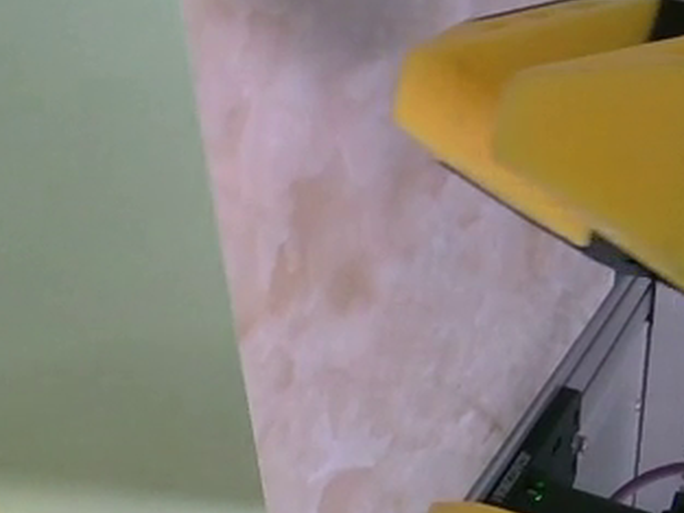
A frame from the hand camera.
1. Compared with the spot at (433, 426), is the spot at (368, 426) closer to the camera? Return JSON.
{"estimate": true}
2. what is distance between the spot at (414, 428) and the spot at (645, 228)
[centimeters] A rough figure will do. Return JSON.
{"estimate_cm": 24}
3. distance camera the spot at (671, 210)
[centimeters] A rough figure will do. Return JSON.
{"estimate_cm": 12}
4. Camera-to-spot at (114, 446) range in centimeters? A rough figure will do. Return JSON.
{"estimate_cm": 9}
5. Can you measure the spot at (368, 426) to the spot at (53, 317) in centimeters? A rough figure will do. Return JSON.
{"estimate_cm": 24}
